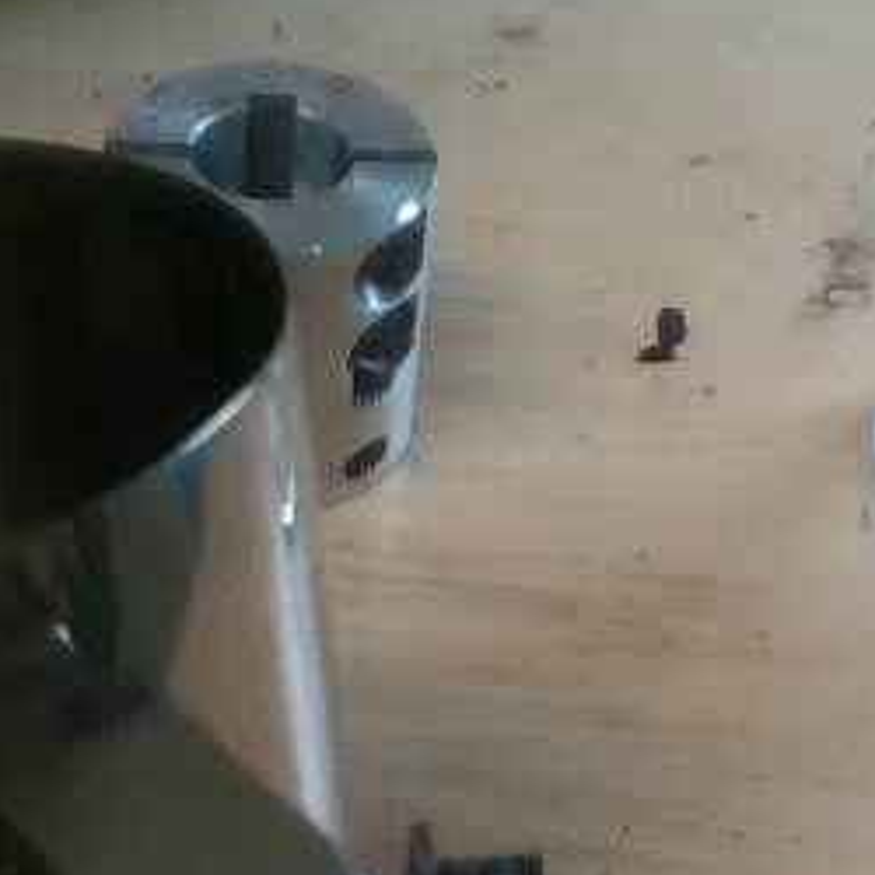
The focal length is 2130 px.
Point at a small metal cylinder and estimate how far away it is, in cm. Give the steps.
Pixel: (313, 152)
Edge pixels: (221, 63), (416, 382)
Apparent span = sqrt((416 - 221)^2 + (382 - 63)^2) = 374 px
Physical span: about 4.7 cm
Depth = focal length * physical span / apparent span = 2130 * 4.7 / 374 = 26.8 cm
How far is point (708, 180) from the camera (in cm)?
33.5
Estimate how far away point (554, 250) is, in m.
0.319
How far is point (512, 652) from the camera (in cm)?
26.0
